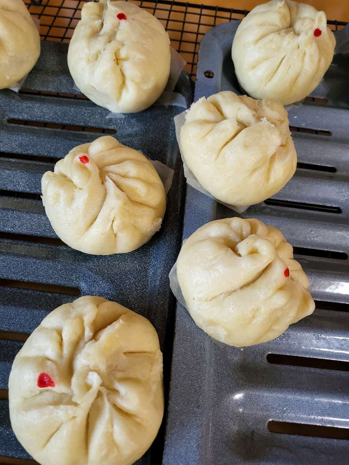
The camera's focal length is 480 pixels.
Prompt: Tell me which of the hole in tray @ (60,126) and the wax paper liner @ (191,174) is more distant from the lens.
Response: the hole in tray

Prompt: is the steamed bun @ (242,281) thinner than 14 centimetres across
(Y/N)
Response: Y

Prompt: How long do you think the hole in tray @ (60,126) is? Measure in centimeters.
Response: approx. 8.9 centimetres

